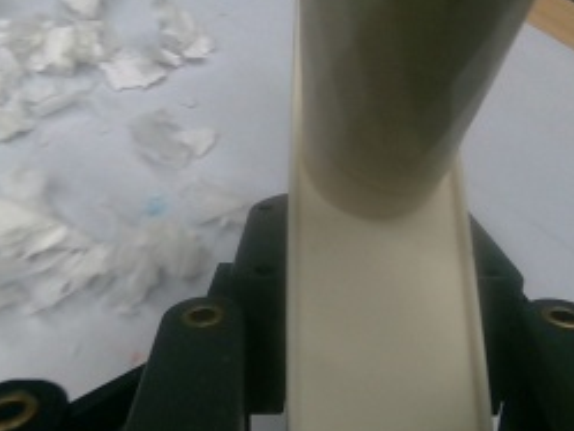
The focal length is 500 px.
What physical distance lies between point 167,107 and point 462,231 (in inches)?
7.39

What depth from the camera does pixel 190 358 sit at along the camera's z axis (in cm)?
6.5

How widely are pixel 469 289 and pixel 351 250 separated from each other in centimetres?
1.9

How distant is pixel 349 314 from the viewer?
7.5 cm

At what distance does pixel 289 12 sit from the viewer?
0.294 meters

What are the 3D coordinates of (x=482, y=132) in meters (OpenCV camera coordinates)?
(0.103, -0.044, 0.258)

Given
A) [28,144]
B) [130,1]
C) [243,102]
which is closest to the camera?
[28,144]

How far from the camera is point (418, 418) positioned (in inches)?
2.63

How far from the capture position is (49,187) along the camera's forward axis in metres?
0.208

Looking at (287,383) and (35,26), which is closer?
(287,383)

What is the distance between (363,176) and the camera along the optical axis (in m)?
0.083

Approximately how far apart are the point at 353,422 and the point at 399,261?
26 millimetres

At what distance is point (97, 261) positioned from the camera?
19.2cm

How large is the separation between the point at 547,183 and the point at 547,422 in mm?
213

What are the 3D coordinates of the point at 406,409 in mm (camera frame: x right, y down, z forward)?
(17, 27, 68)

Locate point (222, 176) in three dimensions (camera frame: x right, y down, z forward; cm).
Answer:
(-2.8, -1.7, 22.2)

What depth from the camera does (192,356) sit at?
0.065m

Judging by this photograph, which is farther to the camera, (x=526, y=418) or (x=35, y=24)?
(x=35, y=24)

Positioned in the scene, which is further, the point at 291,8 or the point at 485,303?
the point at 291,8

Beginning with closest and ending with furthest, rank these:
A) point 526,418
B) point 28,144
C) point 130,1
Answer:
point 526,418 → point 28,144 → point 130,1

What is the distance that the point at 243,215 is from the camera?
0.212m

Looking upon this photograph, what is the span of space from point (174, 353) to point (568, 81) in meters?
0.309

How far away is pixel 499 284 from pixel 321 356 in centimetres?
3.2
